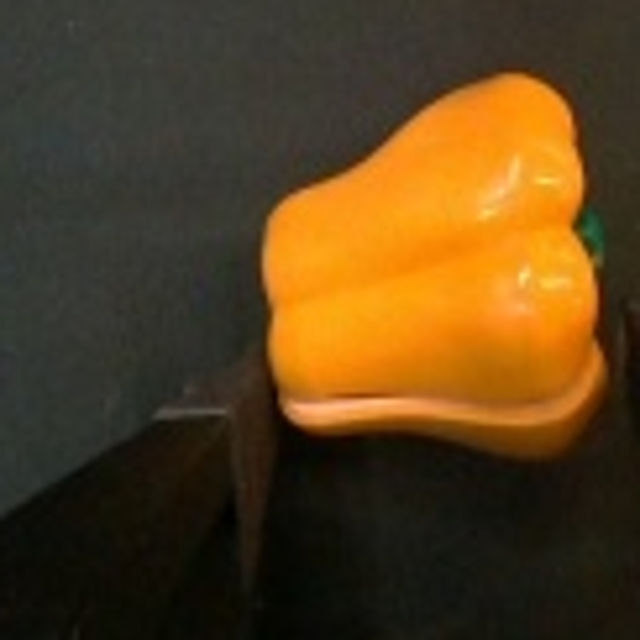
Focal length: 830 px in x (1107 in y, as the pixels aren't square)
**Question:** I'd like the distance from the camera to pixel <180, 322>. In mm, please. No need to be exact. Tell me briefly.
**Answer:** About 159 mm from the camera.

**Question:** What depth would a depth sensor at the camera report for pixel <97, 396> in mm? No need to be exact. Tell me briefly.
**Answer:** Looks like 159 mm.

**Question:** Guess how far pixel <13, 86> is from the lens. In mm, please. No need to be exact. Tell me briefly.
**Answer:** The camera is 158 mm from pixel <13, 86>.

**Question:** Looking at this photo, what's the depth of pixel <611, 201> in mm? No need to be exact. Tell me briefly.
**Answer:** Somewhere near 161 mm.

